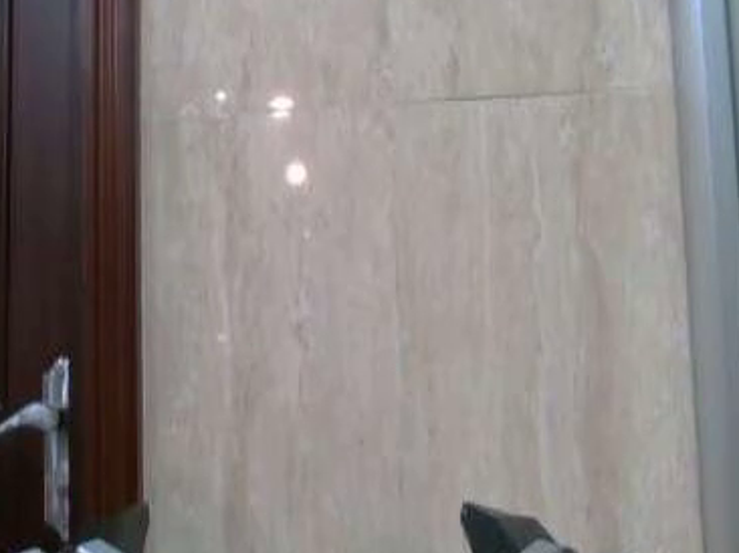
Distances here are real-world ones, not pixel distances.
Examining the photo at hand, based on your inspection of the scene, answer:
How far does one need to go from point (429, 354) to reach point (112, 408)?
0.29 m

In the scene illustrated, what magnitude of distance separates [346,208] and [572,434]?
0.25m

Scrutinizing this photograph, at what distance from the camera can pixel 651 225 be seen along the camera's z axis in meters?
0.63

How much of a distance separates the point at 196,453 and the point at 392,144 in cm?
28.7

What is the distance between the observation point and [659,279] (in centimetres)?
62.8

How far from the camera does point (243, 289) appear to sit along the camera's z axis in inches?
24.27

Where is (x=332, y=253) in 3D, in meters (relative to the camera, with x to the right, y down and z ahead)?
(-0.037, -0.016, 0.622)

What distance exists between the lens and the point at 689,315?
624 mm

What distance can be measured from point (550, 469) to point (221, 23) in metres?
0.44

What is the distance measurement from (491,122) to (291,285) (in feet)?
0.72

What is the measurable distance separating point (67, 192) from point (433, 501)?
469 mm

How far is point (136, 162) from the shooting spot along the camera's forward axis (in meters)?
0.60

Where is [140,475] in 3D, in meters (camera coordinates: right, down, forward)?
(-0.212, 0.138, 0.579)

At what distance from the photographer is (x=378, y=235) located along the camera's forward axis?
0.62 meters

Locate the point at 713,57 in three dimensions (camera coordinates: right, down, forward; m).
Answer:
(0.290, -0.140, 0.615)

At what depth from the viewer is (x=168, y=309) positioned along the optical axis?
612 mm

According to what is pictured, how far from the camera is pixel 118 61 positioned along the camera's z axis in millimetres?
610

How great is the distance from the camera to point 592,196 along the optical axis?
63.4cm
